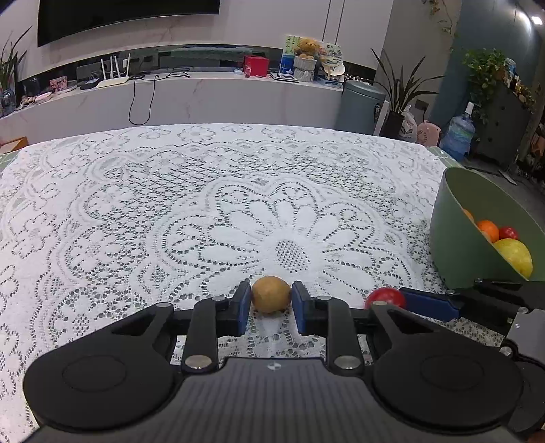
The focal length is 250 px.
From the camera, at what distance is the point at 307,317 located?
0.102m

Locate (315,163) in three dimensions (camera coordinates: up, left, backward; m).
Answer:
(0.090, -0.059, -0.345)

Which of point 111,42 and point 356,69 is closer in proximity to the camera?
point 111,42

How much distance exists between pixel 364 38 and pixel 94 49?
1825 millimetres

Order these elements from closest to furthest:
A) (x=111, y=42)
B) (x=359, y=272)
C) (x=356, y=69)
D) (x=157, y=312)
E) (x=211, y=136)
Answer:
(x=157, y=312), (x=359, y=272), (x=211, y=136), (x=111, y=42), (x=356, y=69)

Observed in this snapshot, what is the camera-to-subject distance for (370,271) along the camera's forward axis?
0.702ft

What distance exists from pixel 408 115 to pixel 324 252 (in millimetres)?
1994

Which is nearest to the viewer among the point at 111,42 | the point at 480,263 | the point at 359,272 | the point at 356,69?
the point at 480,263

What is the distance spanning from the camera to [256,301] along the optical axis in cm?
16.2

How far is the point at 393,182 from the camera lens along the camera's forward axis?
1.138 ft

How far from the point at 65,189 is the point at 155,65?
4.767 feet

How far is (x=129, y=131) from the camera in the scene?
1.178ft

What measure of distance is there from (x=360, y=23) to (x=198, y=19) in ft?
3.556

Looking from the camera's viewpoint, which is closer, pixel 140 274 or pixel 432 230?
pixel 140 274

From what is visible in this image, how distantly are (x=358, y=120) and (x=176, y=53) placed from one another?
1.200m

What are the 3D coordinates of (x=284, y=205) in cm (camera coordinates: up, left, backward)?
(2.3, -1.1, -26.3)

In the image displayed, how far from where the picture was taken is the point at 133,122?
1.199 m

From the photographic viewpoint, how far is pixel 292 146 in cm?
37.3

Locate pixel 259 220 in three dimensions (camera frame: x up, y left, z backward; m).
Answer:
(0.006, 0.013, -0.238)

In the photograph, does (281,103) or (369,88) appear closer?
(369,88)

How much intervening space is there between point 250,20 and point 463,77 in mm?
2011

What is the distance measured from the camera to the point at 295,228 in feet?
0.787

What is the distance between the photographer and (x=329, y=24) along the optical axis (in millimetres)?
1254
